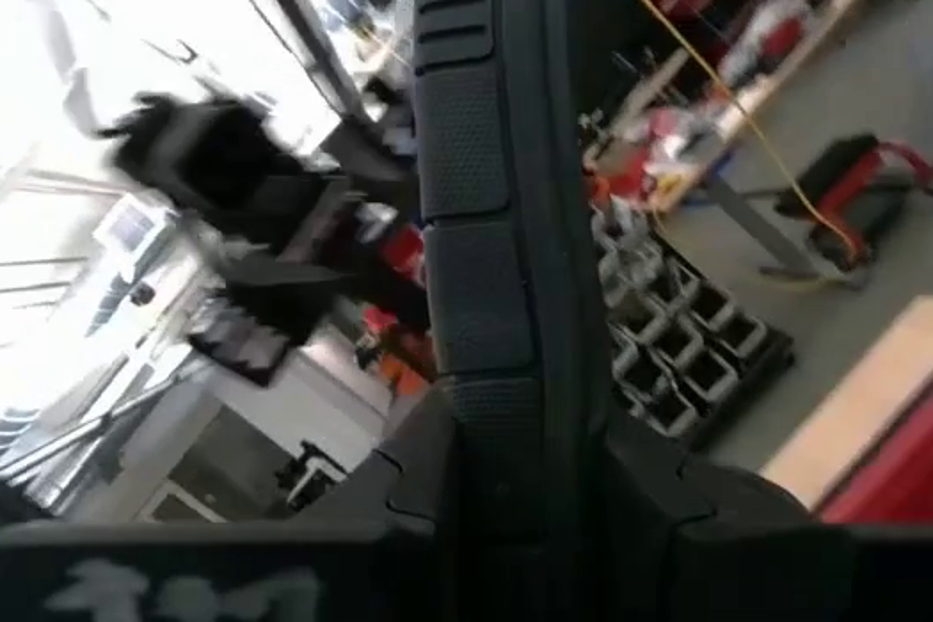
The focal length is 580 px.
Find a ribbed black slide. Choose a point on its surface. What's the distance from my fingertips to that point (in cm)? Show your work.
Where the fingertips would meet: pixel (511, 403), depth ≈ 10.9 cm
Ribbed black slide: pixel (510, 255), depth ≈ 8.5 cm
Forward = object depth − fingertip depth = 8.5 − 10.9 = -2.4 cm
Right of the fingertips ≈ -0.2 cm
Down from the fingertips ≈ -2.6 cm
Distance = √(forward² + right² + down²) = √((-2.4)² + (-0.2)² + (-2.6)²) = 3.5 cm
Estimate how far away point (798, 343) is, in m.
2.170
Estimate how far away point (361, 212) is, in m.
0.320
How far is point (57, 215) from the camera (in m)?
3.239
